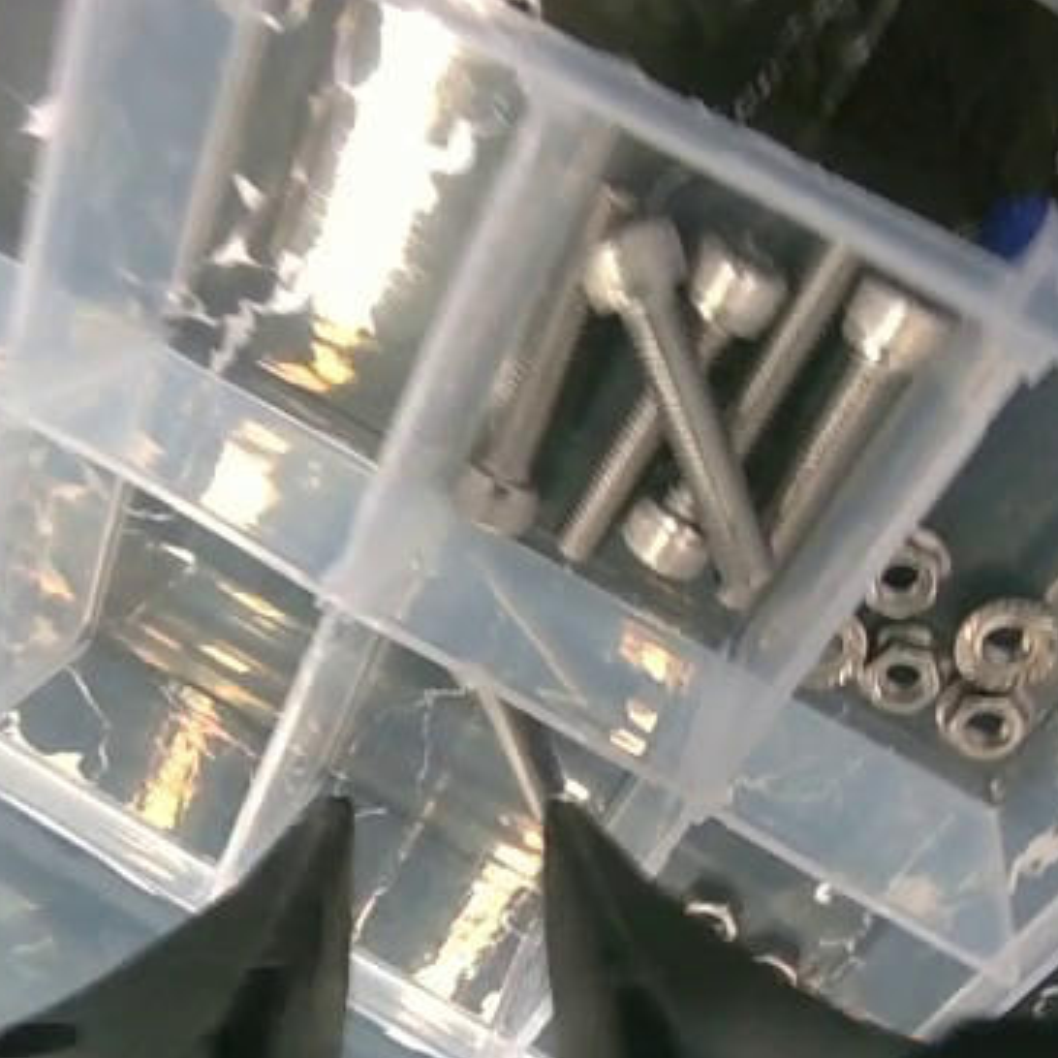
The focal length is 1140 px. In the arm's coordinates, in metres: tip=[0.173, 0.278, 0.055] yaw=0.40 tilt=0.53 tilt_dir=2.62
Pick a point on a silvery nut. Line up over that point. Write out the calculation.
Silvery nut: at (1007, 649)
Going straight down, the gripper lands at: (540, 680)
Error right in the image ~ 0.068 m
Error up in the image ~ 0.016 m
Image right, in the arm's axes = (cos(yaw), sin(yaw)) = (cos(0.40), sin(0.40)) = (0.921, 0.389)
Image up, in the arm's axes = (-sin(yaw), cos(yaw)) = (-0.389, 0.921)
Move = error right * image right + error up * image up = 0.068 * (0.921, 0.389) + 0.016 * (-0.389, 0.921) = (0.056, 0.041) m
New position = tip + move = (0.173, 0.278) + (0.056, 0.041) = (0.229, 0.319) m
Distance to move = sqrt(0.056**2 + 0.041**2) = 0.069 m
Lined up before the move (within 0.02 m)? 0.069 >= 0.02, so no
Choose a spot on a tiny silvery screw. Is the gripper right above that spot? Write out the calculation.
Tiny silvery screw: at (637, 263)
Going straight down, the gripper lands at: (540, 680)
Error right in the image ~ 0.016 m
Error up in the image ~ 0.067 m
Image right, in the arm's axes = (cos(yaw), sin(yaw)) = (cos(0.40), sin(0.40)) = (0.921, 0.389)
Image up, in the arm's axes = (-sin(yaw), cos(yaw)) = (-0.389, 0.921)
Move = error right * image right + error up * image up = 0.016 * (0.921, 0.389) + 0.067 * (-0.389, 0.921) = (-0.011, 0.068) m
New position = tip + move = (0.173, 0.278) + (-0.011, 0.068) = (0.162, 0.346) m
Distance to move = sqrt((-0.011)**2 + 0.068**2) = 0.069 m
Lined up (within 0.02 m)? 0.069 >= 0.02, so no
